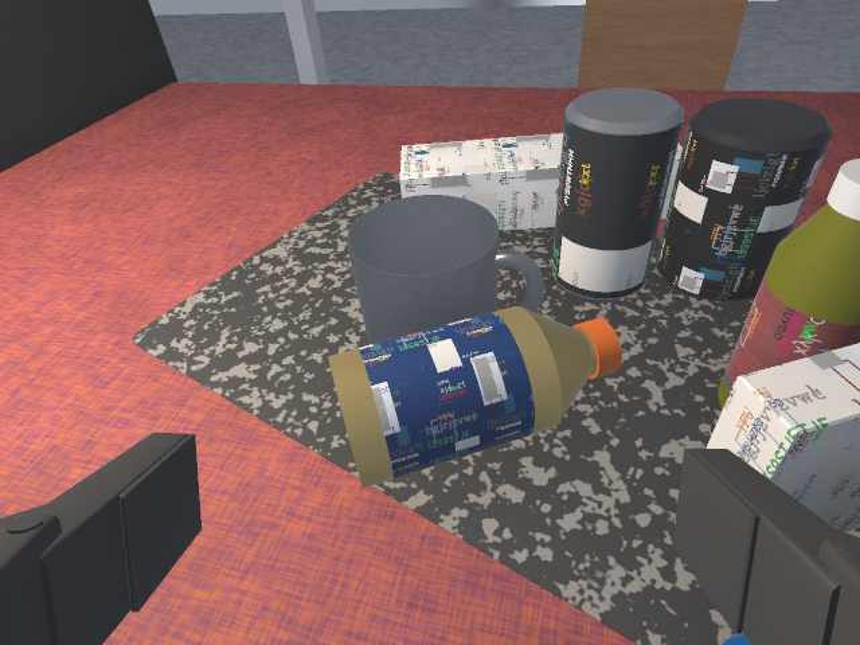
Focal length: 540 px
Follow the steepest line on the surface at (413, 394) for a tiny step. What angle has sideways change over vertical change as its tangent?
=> Around 55 degrees.
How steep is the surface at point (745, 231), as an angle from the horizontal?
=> Around 90 degrees.
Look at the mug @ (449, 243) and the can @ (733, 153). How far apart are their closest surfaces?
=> Around 10.7 cm.
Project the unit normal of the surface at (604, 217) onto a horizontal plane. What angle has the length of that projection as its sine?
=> Around 90 degrees.
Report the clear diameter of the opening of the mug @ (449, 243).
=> Around 8.5 cm.
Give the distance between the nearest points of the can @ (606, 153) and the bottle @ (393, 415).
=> Around 6.4 cm.
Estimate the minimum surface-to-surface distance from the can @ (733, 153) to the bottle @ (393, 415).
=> Around 10.1 cm.
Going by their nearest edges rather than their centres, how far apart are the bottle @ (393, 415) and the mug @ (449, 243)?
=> Around 0.9 cm.
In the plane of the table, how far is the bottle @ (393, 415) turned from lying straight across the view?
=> Around 18 degrees.
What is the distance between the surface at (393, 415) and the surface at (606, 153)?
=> Around 18.8 cm.
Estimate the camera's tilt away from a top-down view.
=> Around 49 degrees.
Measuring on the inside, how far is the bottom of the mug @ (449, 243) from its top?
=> Around 7.0 cm.
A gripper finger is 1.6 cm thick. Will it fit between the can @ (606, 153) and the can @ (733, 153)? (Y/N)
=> N.
